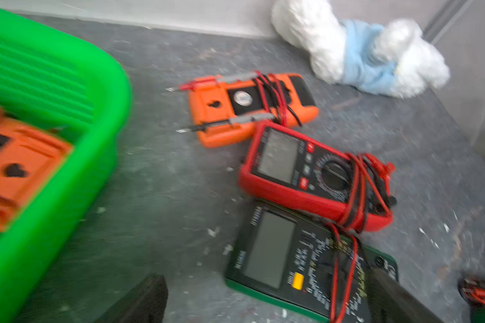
1. What would it take, sideways and vertically, for the arm to point at the basket at pixel x=59, y=75?
187mm to the left and 68mm up, then it's aligned.
2. how far till the fingertips are even with the red multimeter at pixel x=312, y=177
It's 135mm.
3. How far is the orange multimeter at pixel x=249, y=108 from the tool's pointing line, up or down, in the wrist camera image?
The orange multimeter at pixel x=249, y=108 is 26mm up.
4. Forward gap along the tool axis between gripper tips and the basket at pixel x=59, y=75?
About 145mm, forward only.
5. How much approach distance remains between the fingertips and the orange multimeter at pixel x=249, y=108?
Roughly 208mm ahead of the tips.
6. What lateral correction lines the TCP up with the red multimeter at pixel x=312, y=177?
I'd say 49mm to the right.
